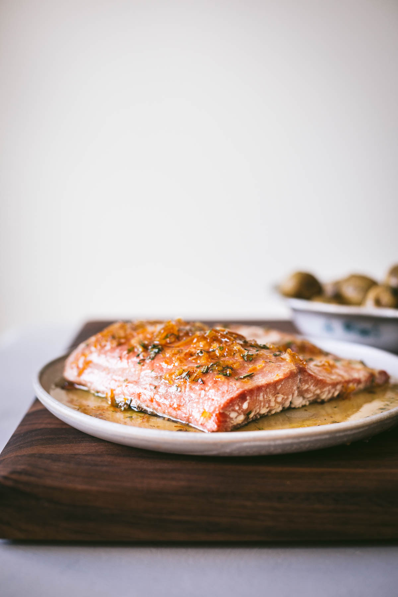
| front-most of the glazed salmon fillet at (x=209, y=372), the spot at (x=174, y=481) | the spot at (x=174, y=481) |
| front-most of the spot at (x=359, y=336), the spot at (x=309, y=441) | the spot at (x=309, y=441) |
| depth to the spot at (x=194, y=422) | 35.6 cm |
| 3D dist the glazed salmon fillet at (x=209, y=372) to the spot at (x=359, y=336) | 20.2 cm |
